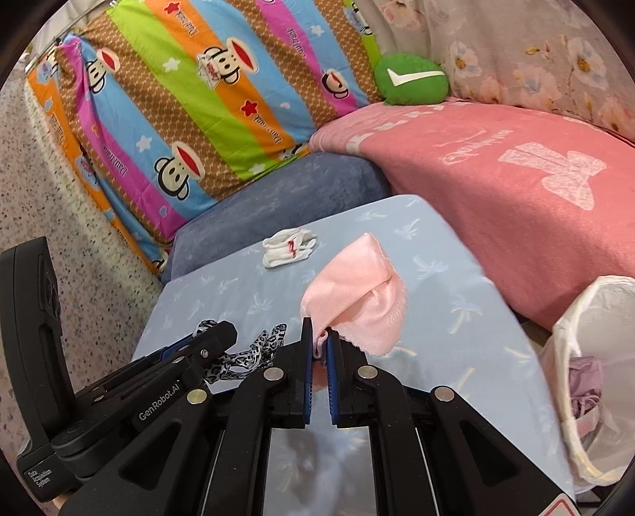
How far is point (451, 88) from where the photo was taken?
0.800 meters

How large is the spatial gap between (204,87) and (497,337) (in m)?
1.027

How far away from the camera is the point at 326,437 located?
194 millimetres

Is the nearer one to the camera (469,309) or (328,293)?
(328,293)

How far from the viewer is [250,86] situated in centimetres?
70.8

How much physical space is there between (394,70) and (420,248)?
1.029 meters

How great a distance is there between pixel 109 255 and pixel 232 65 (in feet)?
2.694

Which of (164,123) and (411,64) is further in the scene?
(411,64)

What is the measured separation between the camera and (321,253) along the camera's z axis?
1.338ft

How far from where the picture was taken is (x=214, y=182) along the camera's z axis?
0.860 meters

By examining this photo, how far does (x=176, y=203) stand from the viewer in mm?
817

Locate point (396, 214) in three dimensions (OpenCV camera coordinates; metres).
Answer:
(0.135, -0.092, 0.411)

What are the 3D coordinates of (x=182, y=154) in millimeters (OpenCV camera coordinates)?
(-507, -418, 740)

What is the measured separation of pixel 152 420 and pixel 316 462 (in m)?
0.180

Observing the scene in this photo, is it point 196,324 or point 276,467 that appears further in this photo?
point 196,324

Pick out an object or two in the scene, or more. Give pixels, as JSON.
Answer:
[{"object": "white bin", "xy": [591, 381]}]

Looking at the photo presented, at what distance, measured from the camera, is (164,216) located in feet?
2.674

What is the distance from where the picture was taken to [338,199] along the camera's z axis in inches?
27.28
